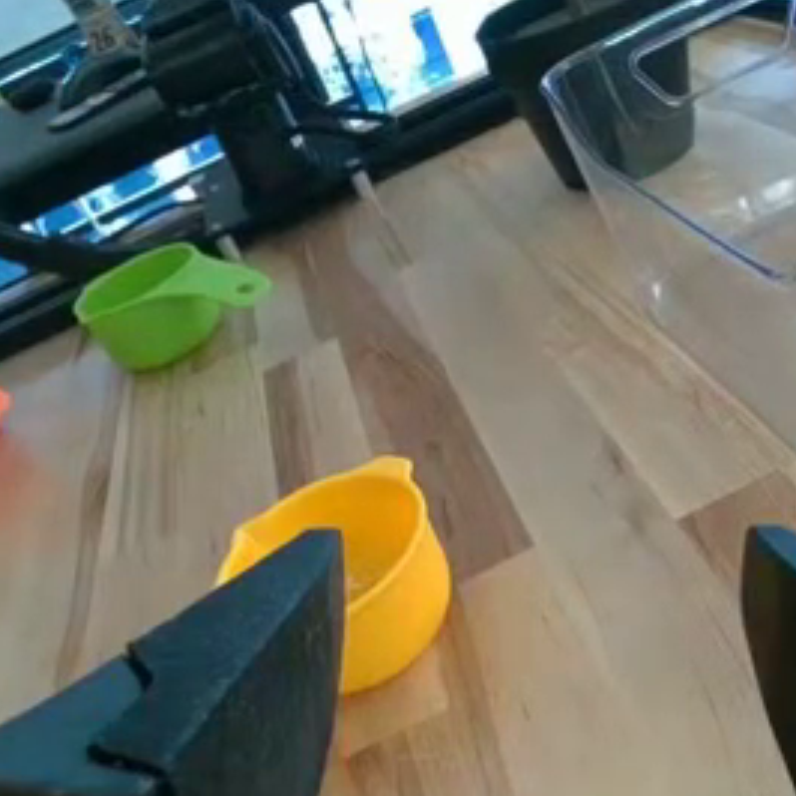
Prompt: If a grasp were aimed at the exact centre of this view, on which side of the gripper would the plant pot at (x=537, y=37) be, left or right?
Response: Right

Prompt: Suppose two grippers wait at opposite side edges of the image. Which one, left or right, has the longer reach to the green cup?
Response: Right

